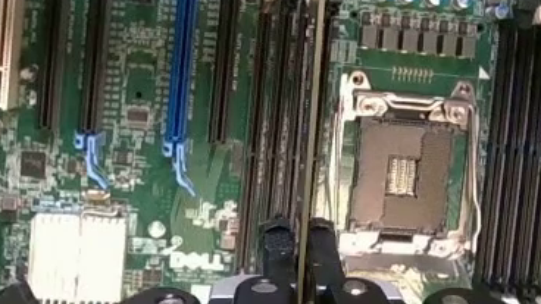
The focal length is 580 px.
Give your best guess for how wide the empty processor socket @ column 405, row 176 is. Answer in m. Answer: About 0.048 m.
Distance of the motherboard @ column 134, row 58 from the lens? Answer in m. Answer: 0.281 m, roughly.
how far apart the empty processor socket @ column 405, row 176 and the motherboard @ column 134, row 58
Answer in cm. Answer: Estimated: 14.8 cm.
